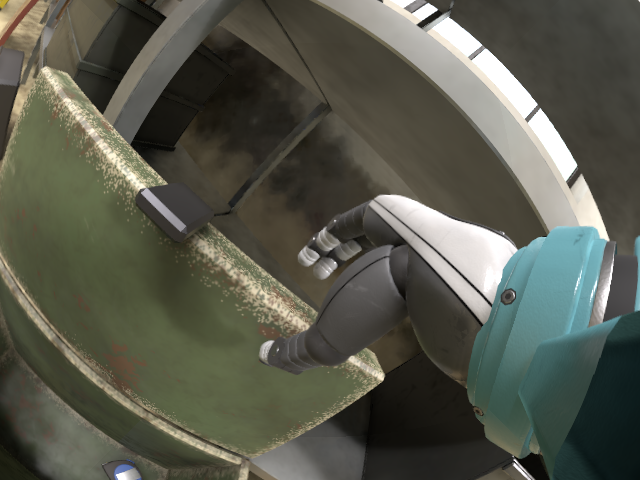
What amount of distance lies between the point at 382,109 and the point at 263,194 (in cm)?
61.8

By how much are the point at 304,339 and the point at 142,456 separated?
0.527 m

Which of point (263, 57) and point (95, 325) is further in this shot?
point (263, 57)

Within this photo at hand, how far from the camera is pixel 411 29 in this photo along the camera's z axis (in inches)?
4.67

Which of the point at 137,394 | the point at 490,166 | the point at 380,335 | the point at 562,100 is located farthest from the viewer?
the point at 562,100

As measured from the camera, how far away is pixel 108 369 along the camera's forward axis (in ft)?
0.519

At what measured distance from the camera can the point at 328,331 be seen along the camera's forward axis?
0.092m

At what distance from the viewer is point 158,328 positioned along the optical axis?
152 mm

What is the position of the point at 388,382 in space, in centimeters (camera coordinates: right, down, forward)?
(16.8, 35.0, 53.3)

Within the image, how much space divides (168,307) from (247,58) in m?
0.958

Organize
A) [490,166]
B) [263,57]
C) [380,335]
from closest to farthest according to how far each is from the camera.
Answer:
1. [380,335]
2. [490,166]
3. [263,57]

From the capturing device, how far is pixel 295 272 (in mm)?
835

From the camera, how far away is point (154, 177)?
0.149m

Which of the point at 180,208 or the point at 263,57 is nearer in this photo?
the point at 180,208

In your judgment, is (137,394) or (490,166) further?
(137,394)

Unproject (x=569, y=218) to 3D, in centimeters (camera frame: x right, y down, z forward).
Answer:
(17.5, -1.5, 11.4)

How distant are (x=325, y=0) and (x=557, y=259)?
0.208 metres

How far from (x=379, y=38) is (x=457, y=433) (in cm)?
48.6

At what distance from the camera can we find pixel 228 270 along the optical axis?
0.488 feet

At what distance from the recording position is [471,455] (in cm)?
21.0

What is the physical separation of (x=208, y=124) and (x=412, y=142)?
83.6 centimetres

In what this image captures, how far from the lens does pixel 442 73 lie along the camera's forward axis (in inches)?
4.76

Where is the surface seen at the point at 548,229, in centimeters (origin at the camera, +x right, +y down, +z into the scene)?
(15.4, -0.7, 12.0)
